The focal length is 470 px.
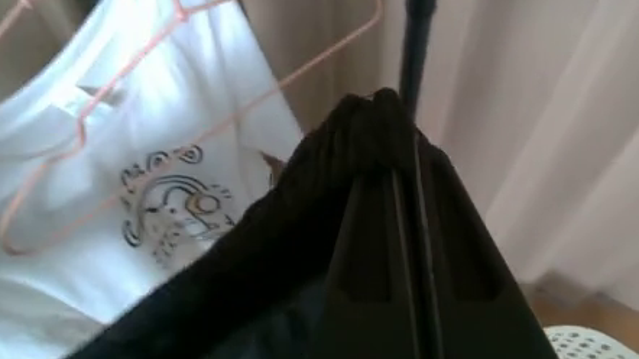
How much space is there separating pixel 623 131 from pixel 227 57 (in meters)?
0.584

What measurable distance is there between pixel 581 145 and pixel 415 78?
0.517 m

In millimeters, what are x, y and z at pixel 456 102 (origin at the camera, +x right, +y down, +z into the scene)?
(226, -128, 759)

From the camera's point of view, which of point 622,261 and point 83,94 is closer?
point 83,94

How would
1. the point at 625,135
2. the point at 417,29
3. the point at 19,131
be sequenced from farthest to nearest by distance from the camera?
the point at 625,135, the point at 19,131, the point at 417,29

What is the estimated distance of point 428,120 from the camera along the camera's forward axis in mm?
798

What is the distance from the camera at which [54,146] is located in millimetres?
460

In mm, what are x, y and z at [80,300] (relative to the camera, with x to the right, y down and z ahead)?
(-274, 139, 571)

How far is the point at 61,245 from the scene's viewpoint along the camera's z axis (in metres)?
0.511

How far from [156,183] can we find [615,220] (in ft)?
2.853

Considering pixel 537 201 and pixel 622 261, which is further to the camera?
pixel 622 261

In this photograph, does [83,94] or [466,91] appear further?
[466,91]

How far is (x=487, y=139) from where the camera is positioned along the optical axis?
29.86 inches

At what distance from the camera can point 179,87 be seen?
1.809 feet

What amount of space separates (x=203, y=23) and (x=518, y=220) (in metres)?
0.780

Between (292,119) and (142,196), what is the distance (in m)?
0.238

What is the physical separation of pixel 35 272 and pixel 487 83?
60.9 cm

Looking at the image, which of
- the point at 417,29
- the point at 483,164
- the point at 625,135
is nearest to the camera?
the point at 417,29

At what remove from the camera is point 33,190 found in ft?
1.508

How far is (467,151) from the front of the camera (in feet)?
2.692

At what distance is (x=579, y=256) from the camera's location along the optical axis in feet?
3.554

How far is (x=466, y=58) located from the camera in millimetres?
676

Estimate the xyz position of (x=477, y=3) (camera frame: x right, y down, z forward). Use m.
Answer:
(0.207, -0.230, 0.594)
